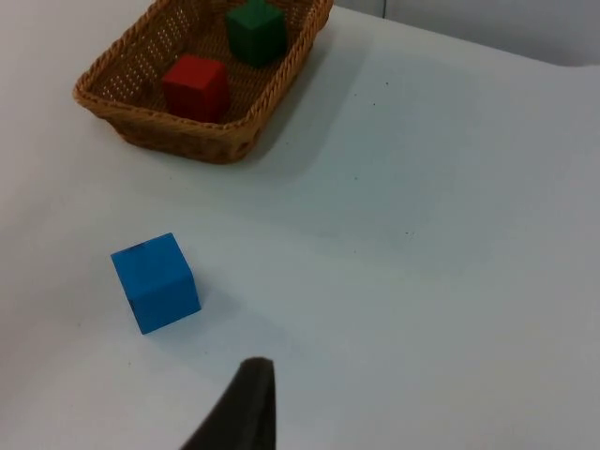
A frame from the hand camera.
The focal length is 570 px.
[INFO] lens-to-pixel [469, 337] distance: 45 centimeters
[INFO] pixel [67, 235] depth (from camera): 52 centimeters
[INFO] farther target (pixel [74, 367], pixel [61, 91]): pixel [61, 91]
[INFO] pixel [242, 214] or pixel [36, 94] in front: pixel [242, 214]
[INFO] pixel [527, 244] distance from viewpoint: 51 centimeters
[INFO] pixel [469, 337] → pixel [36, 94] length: 55 centimeters
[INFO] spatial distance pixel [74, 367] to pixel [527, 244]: 39 centimeters
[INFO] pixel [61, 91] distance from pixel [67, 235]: 23 centimeters
